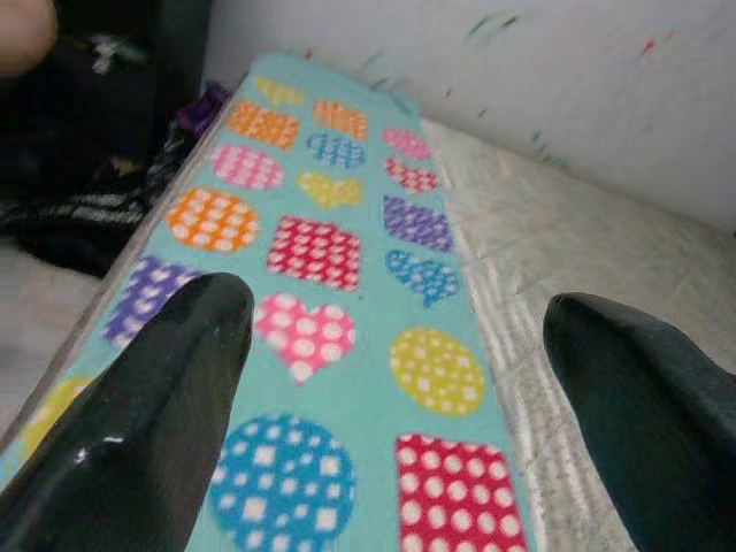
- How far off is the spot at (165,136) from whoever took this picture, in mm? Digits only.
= 1064
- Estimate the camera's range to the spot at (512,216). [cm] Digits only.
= 102.8
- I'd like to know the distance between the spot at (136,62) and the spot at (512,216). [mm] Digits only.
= 832
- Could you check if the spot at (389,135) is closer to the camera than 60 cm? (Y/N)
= N.
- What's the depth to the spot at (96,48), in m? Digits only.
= 0.896
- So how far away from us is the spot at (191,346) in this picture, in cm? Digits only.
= 7.0
